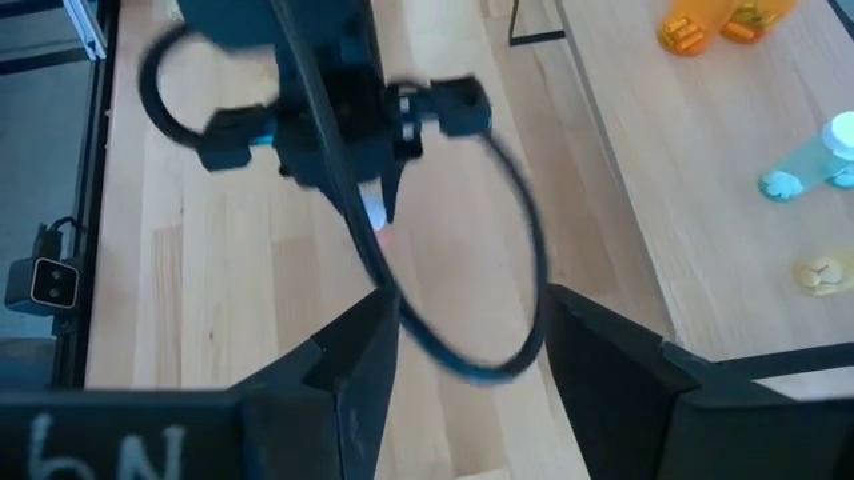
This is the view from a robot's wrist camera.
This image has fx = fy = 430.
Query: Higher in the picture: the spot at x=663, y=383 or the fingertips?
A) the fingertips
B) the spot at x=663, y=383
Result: A
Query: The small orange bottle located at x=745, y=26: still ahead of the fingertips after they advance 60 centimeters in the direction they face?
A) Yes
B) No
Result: B
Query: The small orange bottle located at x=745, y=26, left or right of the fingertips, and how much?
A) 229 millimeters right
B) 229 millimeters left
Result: A
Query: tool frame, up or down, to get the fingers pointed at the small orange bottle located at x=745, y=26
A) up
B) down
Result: A
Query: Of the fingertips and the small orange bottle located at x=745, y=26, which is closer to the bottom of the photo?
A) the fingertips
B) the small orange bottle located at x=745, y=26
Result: A
